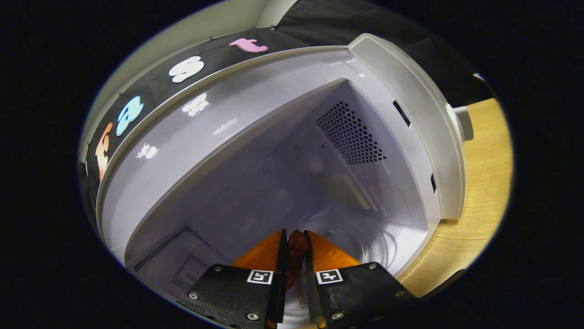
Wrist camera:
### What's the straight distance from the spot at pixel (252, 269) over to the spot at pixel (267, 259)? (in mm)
14

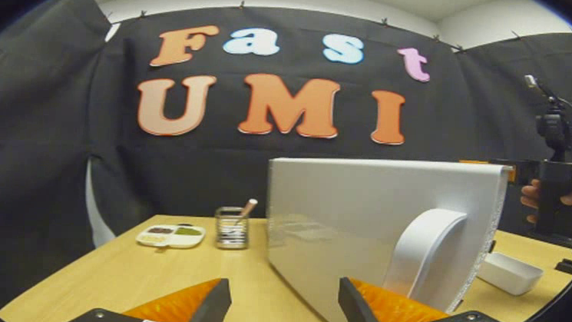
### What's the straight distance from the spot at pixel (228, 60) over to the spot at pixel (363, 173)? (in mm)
918

